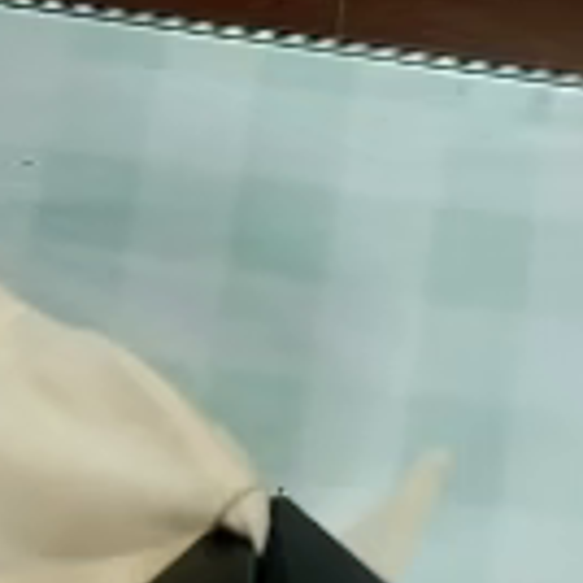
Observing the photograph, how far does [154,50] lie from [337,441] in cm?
17.7

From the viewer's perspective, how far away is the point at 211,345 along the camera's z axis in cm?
38.9

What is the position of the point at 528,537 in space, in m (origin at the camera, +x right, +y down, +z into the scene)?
(0.091, 0.095, 0.384)

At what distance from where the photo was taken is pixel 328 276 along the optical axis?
0.398 metres

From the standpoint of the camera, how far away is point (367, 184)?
1.334 ft

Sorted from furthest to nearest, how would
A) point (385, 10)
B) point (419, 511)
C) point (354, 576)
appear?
point (385, 10) → point (419, 511) → point (354, 576)

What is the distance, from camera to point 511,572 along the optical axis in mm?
381

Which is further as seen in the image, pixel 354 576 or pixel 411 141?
pixel 411 141

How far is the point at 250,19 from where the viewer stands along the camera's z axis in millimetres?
1162

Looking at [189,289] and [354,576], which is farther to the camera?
[189,289]

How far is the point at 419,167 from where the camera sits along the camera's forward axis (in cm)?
40.9

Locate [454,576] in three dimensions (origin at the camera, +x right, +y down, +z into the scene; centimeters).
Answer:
(6.2, 10.9, 38.0)

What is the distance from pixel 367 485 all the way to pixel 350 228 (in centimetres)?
10.2

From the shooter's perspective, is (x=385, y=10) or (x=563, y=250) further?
(x=385, y=10)

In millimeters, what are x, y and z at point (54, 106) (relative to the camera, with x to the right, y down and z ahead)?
(-96, -75, 406)

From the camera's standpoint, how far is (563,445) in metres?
0.390

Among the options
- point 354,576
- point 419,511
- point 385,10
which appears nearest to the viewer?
point 354,576

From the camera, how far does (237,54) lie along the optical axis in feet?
1.362

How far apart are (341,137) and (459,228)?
2.38 inches

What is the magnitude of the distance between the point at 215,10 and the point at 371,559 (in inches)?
35.28

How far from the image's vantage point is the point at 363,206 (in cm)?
40.5

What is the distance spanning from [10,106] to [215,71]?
0.277 ft

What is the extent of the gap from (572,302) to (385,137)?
0.100 metres
